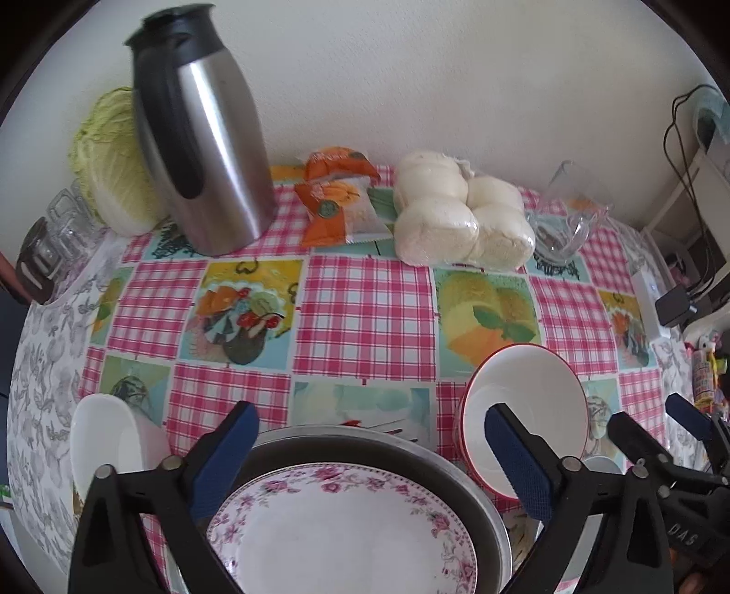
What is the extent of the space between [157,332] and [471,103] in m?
0.486

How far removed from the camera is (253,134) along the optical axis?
0.210 m

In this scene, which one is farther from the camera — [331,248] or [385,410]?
[331,248]

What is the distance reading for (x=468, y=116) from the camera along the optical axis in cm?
30.4

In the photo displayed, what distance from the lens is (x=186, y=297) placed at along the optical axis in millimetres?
255

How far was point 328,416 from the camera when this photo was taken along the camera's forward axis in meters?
0.217

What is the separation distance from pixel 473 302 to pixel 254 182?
0.255m

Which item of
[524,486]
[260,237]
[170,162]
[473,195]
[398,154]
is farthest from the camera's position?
[398,154]

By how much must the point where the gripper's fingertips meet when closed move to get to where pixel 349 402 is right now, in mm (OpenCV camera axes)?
(-17, 31, 92)

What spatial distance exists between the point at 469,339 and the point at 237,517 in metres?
0.242

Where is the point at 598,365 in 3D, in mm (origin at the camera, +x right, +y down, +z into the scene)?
(266, 51, 243)

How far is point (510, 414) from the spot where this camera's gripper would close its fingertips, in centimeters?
6.6

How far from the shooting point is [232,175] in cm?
21.6

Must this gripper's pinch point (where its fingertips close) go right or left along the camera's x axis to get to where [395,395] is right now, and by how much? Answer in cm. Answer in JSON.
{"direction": "right", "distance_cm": 2.2}

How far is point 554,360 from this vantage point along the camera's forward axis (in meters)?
0.182

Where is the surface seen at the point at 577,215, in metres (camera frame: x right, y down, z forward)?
(0.217, -0.111, 0.218)

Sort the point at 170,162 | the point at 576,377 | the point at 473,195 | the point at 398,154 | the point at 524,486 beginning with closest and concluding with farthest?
the point at 524,486
the point at 170,162
the point at 576,377
the point at 473,195
the point at 398,154

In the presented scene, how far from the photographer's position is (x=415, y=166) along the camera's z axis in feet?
0.837

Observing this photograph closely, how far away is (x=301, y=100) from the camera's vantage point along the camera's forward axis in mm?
286

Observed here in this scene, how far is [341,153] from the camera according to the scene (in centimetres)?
30.0

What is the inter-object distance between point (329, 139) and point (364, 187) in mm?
144

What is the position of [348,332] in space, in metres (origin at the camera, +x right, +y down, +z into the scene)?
(-0.019, 0.010, 0.247)

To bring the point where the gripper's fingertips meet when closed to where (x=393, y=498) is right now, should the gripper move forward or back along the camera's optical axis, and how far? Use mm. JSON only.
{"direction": "forward", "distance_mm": 28}

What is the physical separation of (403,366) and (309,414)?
0.089 meters

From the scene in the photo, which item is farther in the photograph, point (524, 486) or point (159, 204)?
point (159, 204)

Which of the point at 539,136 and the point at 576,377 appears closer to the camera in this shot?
the point at 576,377

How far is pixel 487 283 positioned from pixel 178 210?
33.5 centimetres
